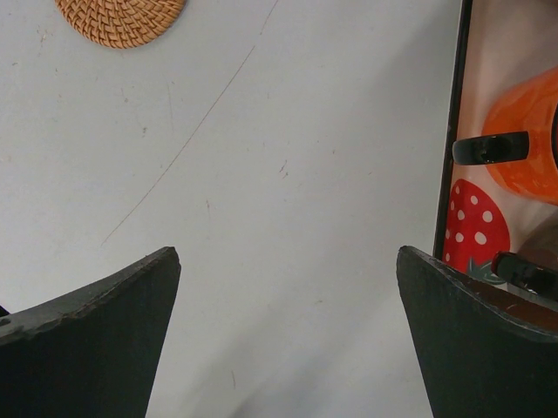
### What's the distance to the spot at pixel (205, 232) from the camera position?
28.4 centimeters

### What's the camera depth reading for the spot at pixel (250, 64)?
26.7 centimeters

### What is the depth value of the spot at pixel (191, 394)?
30.2 centimeters

